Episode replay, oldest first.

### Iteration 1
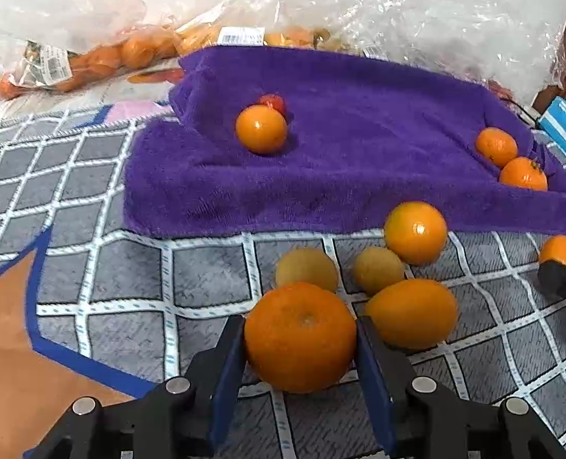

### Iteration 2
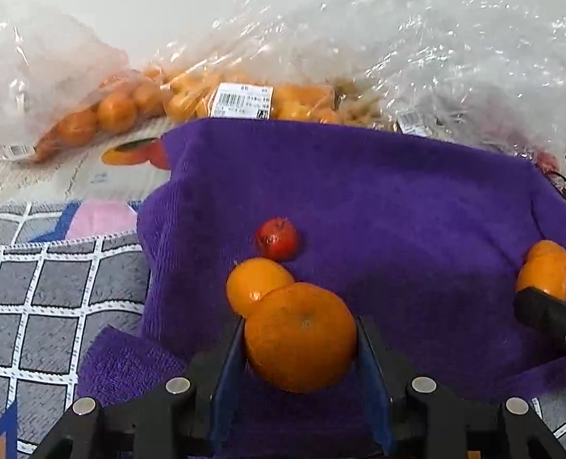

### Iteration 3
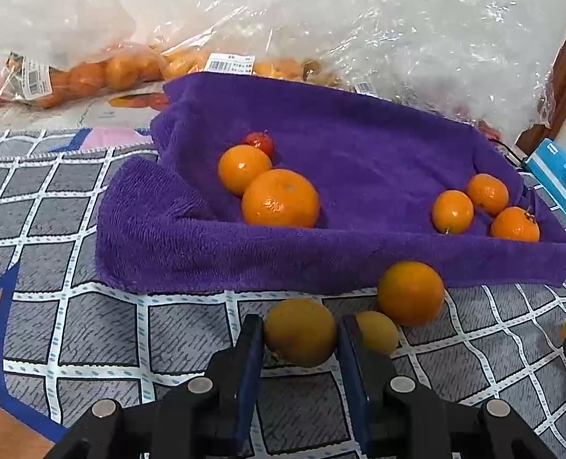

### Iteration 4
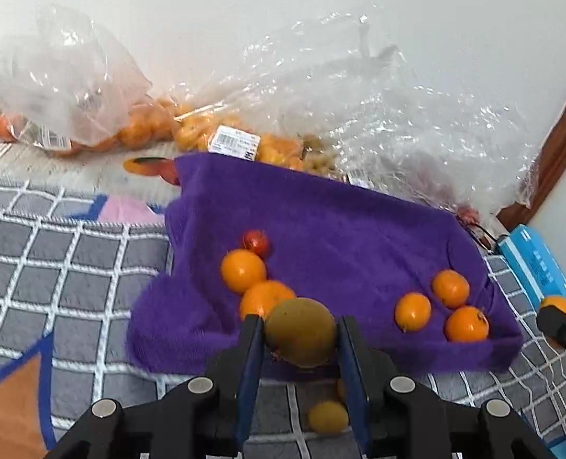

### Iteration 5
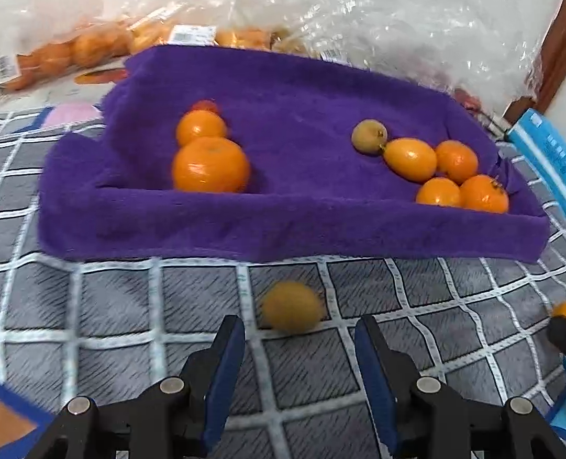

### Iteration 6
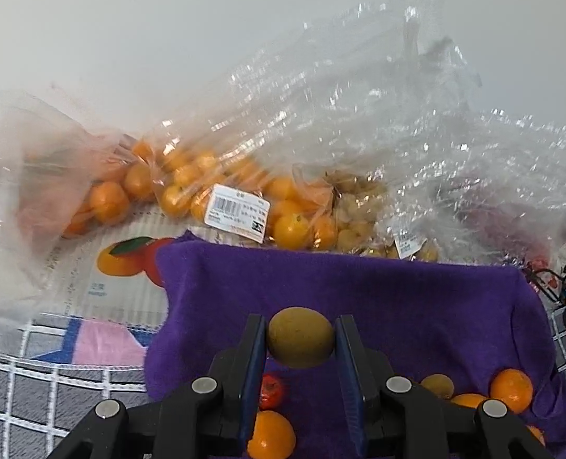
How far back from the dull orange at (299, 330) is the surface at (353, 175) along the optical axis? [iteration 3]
Roughly 5.3 in farther from the camera.
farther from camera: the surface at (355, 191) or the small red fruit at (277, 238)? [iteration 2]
That's the surface at (355, 191).
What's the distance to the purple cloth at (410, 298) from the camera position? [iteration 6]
About 10.2 in.
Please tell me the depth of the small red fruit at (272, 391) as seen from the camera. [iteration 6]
7.0 in from the camera.
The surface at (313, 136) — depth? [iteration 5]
The depth is 9.6 in.
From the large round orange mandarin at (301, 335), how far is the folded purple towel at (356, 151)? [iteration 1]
Estimated: 6.5 in.
